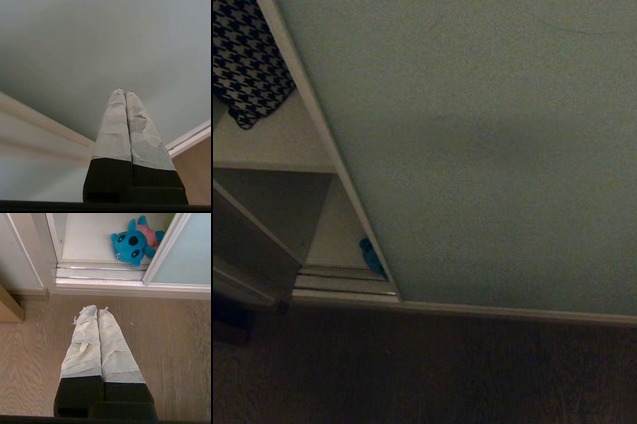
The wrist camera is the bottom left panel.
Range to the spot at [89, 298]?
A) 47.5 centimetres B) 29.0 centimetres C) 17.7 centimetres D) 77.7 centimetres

D

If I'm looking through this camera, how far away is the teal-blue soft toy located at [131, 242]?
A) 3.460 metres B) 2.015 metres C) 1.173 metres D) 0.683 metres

D

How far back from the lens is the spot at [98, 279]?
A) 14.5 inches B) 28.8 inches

B

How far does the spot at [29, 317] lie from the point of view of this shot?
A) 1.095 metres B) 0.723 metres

B

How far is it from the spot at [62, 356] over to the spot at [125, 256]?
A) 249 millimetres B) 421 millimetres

B

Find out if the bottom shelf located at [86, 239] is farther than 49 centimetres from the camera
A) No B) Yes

B

